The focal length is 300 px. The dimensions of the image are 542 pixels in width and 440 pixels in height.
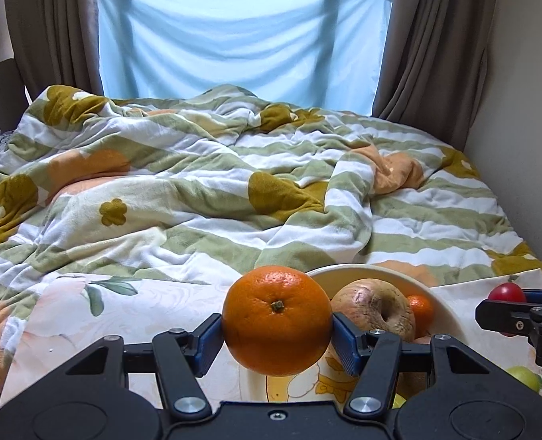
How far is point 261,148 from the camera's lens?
2.768ft

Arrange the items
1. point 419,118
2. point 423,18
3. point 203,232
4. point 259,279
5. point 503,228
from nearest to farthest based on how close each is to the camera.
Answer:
point 259,279
point 203,232
point 503,228
point 423,18
point 419,118

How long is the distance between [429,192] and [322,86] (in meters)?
0.769

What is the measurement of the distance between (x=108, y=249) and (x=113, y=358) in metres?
0.523

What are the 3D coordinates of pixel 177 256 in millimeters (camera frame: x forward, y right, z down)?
(517, -169, 63)

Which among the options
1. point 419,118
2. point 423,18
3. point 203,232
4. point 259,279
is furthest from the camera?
point 419,118

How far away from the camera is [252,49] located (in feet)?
3.738

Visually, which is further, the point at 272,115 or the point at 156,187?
the point at 272,115

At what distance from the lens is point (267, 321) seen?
0.114m

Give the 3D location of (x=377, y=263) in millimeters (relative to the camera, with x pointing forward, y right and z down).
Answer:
(510, 192, 77)

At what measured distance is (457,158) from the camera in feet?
2.939

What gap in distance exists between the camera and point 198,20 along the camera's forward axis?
3.424ft

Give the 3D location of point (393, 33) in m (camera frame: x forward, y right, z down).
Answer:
(0.950, 0.476, -0.765)

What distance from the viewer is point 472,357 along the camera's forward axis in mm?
70

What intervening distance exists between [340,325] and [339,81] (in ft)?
4.390

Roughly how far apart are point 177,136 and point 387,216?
0.565m

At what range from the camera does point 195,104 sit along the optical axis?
0.981 meters

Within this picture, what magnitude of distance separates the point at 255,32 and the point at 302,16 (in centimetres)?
21.1

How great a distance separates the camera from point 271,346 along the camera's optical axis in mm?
112

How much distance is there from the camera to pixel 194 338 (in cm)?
10.2

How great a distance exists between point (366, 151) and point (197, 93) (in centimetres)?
86.6

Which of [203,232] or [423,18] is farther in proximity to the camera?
[423,18]
